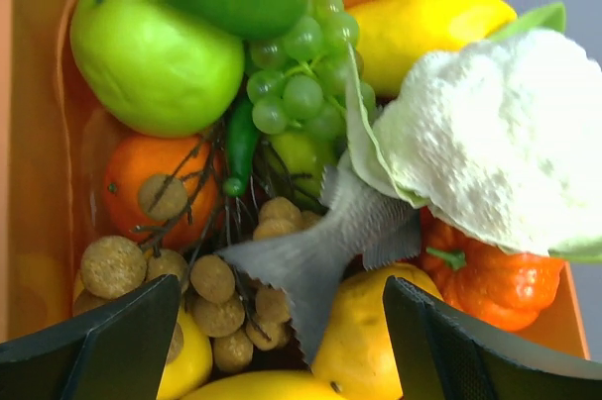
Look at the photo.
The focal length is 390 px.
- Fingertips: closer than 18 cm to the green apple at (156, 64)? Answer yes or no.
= Yes.
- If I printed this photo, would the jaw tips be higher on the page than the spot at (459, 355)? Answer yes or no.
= Yes.
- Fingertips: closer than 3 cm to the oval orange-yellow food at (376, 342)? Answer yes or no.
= No.
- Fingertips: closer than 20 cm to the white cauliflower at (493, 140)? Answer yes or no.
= Yes.
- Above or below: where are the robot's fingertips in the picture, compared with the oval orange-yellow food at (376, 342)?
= Above.
